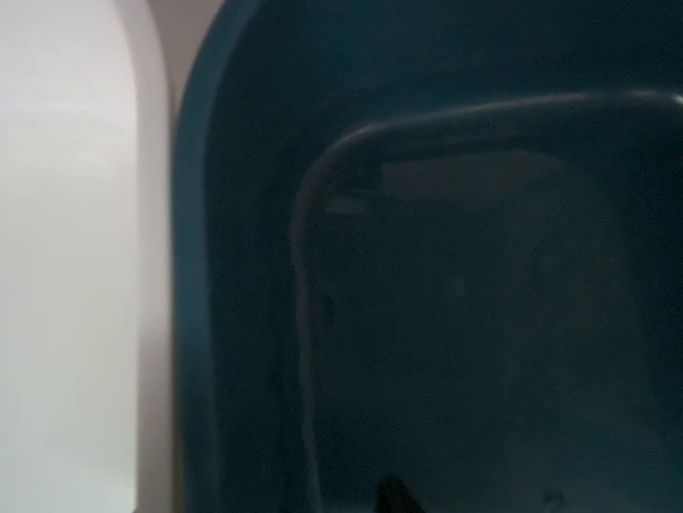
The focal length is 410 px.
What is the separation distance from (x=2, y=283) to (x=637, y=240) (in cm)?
18.4

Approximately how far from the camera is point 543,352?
0.419ft

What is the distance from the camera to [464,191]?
0.425 ft

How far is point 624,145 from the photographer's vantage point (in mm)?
133

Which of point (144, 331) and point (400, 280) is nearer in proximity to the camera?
point (144, 331)

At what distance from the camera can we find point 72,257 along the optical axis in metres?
0.106

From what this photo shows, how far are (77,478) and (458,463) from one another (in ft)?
0.354

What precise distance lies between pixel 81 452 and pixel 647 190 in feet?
0.580

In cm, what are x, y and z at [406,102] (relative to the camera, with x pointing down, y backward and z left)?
(-4.2, -12.5, -1.8)

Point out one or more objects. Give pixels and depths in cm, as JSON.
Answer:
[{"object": "teal tub", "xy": [516, 316], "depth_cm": 12.8}]

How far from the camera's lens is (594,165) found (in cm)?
13.2

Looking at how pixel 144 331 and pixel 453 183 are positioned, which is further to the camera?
pixel 453 183

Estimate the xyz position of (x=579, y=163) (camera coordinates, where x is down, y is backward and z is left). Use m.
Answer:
(-0.025, -0.132, -0.068)

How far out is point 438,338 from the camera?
0.413ft

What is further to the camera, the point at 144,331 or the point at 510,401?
the point at 510,401

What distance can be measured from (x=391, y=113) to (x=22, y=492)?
0.485 feet

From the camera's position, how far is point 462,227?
0.423ft

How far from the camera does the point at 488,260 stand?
5.07 inches
